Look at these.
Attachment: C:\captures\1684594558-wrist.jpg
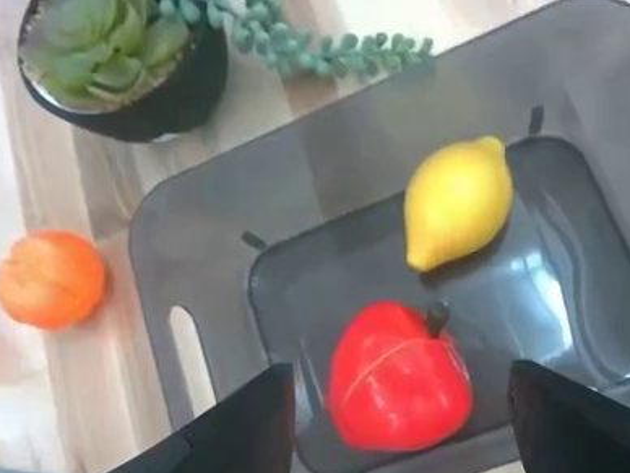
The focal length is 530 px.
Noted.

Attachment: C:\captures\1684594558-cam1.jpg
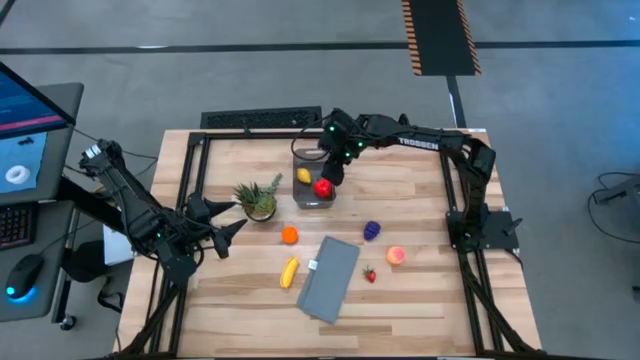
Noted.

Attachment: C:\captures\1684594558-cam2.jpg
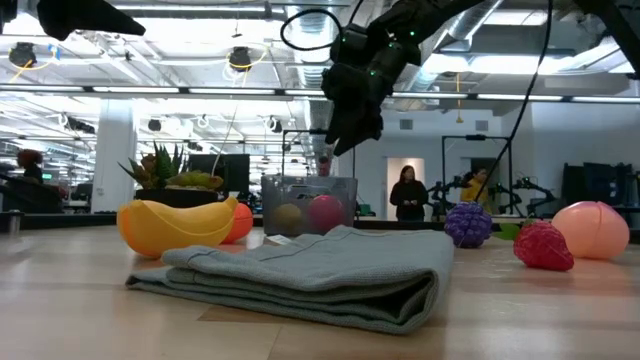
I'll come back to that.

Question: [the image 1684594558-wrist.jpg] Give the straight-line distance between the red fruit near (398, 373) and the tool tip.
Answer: Distance is 8.5 cm.

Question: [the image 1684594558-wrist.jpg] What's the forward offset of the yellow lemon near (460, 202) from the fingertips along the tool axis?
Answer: 11.6 cm.

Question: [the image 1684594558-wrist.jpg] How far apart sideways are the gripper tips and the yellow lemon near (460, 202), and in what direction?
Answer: About 3.2 cm to the right.

